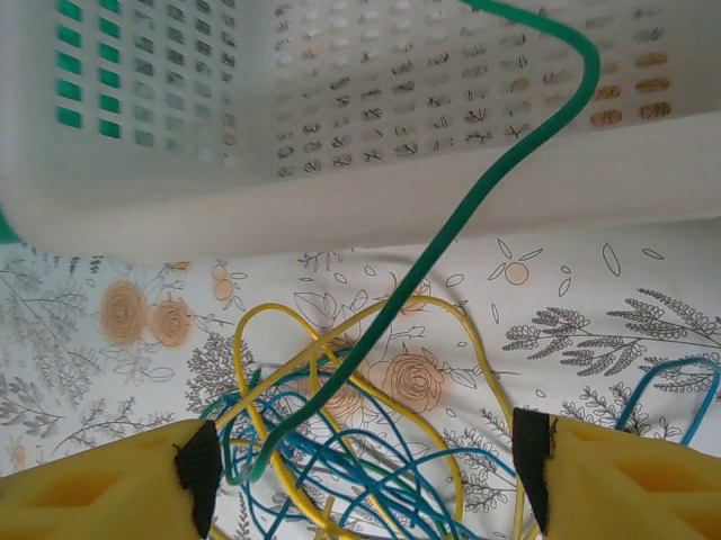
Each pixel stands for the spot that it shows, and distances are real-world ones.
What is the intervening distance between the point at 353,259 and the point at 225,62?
117 mm

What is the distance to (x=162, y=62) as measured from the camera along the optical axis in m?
0.190

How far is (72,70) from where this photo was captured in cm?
16.0

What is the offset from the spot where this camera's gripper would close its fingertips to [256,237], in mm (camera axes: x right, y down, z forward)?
(-27, -43, 12)

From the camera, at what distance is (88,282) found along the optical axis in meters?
0.284

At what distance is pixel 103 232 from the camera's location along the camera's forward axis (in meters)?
0.126

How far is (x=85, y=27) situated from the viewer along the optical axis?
0.165 m

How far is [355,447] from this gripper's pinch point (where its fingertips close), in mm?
120

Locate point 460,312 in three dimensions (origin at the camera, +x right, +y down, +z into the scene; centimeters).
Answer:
(4.1, 1.8, 18.6)

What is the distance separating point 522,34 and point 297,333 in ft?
0.547

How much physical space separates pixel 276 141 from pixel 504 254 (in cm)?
12.6

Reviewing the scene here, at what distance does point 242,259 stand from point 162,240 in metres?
0.120

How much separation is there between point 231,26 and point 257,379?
0.180 metres

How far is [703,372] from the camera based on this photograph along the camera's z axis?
15.4 cm

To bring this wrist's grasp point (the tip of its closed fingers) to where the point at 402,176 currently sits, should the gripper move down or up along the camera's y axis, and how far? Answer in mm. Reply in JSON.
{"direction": "up", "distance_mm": 55}

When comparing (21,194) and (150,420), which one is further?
(150,420)

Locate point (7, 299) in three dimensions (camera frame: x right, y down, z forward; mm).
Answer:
(-261, 22, 318)

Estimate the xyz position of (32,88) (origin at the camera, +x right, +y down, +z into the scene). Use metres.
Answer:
(-0.115, -0.063, 0.150)

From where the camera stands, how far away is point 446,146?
0.621 feet

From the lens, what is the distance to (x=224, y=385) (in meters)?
0.236

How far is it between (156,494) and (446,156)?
7.9 cm

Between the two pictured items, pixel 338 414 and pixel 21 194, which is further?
pixel 338 414

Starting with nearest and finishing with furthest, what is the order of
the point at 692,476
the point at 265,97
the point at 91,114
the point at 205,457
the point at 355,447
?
the point at 692,476 → the point at 205,457 → the point at 91,114 → the point at 355,447 → the point at 265,97

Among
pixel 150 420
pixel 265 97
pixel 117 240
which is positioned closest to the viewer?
pixel 117 240

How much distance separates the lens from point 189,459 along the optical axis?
7.8cm

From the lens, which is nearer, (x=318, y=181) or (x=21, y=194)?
(x=318, y=181)

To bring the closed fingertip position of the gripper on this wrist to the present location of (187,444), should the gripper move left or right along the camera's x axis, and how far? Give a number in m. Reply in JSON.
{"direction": "left", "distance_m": 0.032}
